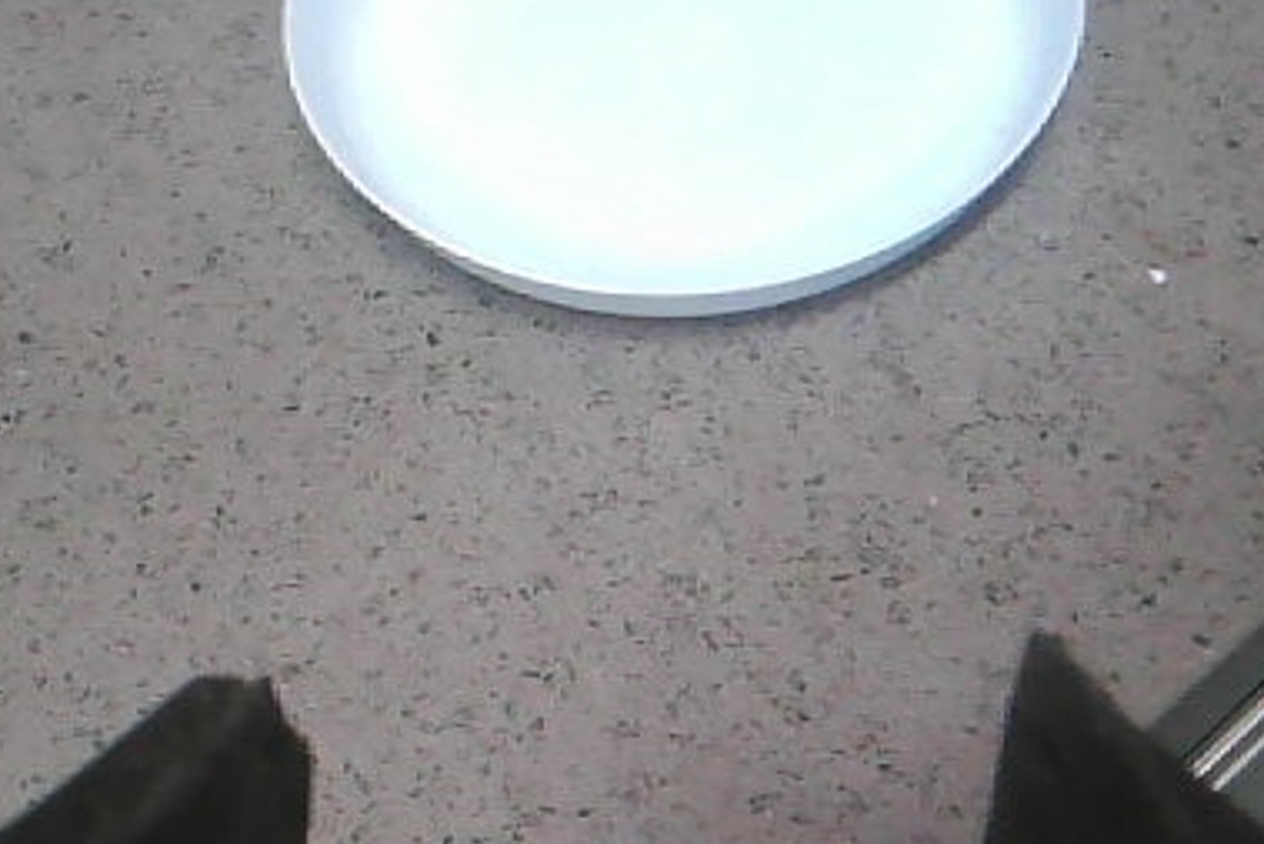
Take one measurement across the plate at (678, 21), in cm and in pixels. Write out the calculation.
Real span ≈ 18.1 cm
Opposite edges: (285, 25), (1082, 25)
Span in pixels = 1082 - 285 = 797 px
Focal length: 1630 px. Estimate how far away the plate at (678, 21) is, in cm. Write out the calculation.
Depth = focal length * real span / span in pixels = 1630 * 18.1 / 797 = 37.0 cm
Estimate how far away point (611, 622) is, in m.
0.31
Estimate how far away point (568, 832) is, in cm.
29.1
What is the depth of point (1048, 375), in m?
0.34
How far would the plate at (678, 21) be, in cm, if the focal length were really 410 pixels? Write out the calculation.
Depth = focal length * real span / span in pixels = 410 * 18.1 / 797 = 9.3 cm
